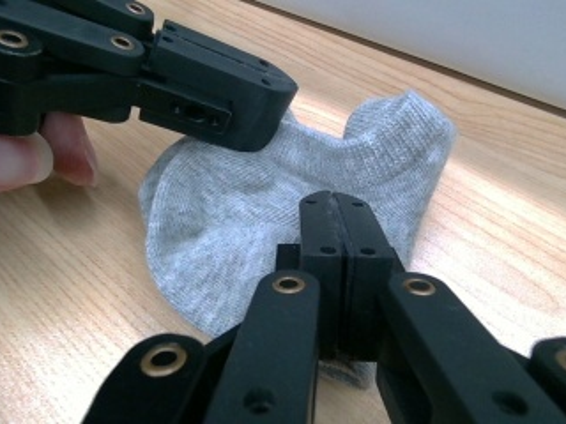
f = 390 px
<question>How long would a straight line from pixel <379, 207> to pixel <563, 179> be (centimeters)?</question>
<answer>7.9</answer>
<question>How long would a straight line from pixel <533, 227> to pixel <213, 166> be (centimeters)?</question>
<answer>10.2</answer>
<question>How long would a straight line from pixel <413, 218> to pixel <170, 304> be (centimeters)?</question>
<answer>6.6</answer>
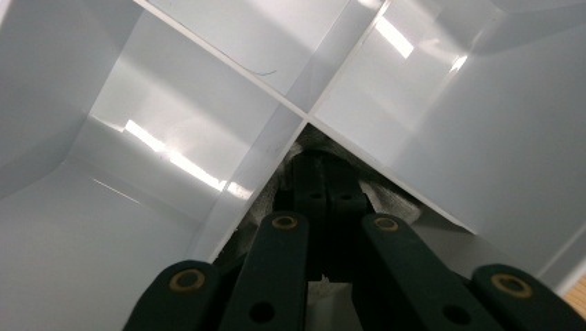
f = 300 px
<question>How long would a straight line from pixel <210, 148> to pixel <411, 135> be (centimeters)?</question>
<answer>8.6</answer>
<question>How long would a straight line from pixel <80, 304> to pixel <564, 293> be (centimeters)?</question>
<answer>11.8</answer>
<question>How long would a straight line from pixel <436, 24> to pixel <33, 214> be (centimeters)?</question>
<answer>16.1</answer>
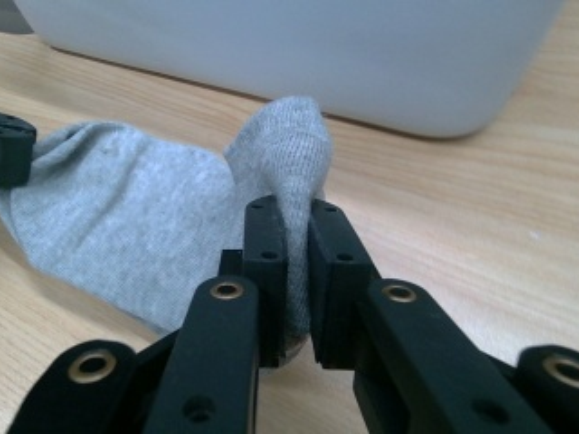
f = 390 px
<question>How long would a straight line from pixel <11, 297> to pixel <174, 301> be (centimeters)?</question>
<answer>7.5</answer>
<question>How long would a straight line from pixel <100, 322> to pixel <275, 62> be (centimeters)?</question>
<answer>13.5</answer>
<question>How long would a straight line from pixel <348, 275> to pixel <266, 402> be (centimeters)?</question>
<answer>7.4</answer>
